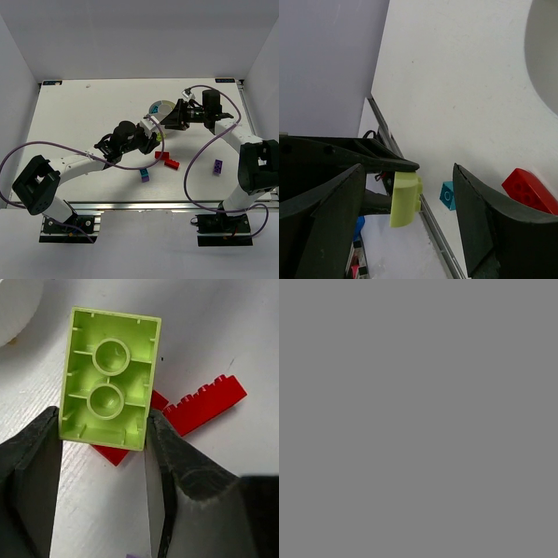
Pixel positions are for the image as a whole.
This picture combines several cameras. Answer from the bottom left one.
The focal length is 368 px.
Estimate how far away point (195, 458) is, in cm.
9.1
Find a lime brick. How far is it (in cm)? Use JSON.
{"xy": [108, 376], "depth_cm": 13.3}
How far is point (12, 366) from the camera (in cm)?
30.8
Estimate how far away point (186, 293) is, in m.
0.338
